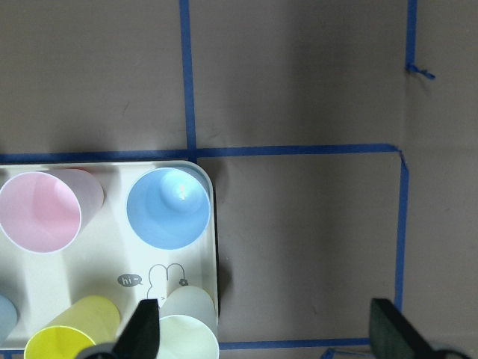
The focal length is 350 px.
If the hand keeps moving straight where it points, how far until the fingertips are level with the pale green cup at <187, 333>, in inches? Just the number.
9.3
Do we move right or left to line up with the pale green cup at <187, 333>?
left
